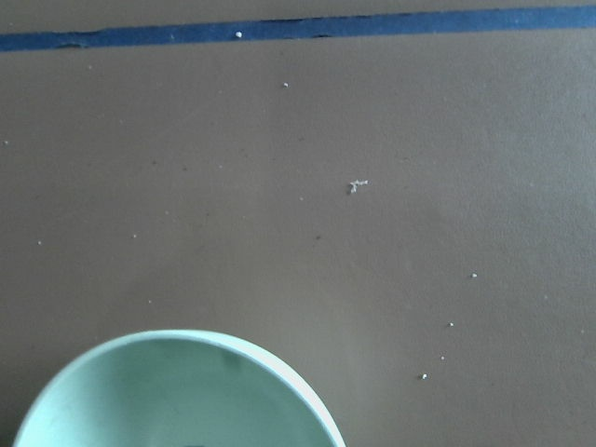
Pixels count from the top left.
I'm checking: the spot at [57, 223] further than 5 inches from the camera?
Yes.
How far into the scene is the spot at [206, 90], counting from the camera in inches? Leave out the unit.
8.5
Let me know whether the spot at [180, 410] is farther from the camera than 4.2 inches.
Yes.
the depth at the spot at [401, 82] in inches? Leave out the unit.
8.0
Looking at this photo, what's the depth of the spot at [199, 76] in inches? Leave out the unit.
8.5
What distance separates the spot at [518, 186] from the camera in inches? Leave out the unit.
7.7
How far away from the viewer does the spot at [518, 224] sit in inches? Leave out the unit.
7.7
